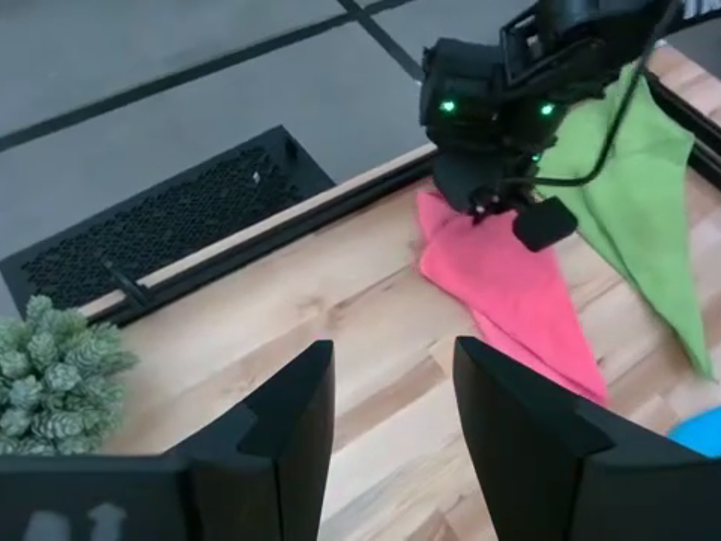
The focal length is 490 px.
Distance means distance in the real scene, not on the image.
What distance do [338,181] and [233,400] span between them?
127.9 cm

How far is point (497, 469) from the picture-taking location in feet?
0.270

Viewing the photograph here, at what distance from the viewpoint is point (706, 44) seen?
2.233 m

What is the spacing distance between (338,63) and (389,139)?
45.3 centimetres

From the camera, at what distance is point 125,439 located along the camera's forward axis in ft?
1.482

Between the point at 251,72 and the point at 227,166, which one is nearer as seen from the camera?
the point at 227,166

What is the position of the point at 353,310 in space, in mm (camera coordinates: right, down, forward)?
(-8, 44, 536)

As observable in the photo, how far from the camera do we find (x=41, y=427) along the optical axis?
347 mm

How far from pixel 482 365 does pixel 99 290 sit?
2.859ft

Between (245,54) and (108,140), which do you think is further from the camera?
(245,54)

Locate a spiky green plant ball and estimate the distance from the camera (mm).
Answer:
(18,374), 345 mm

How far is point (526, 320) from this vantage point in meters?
0.531

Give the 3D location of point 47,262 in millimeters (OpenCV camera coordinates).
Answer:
(-552, -15, 835)

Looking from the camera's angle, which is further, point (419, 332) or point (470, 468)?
point (419, 332)

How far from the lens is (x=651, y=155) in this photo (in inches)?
26.36

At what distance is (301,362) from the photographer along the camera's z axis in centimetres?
9.1

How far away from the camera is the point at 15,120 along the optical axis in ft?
5.754

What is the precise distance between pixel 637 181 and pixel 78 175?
66.28 inches
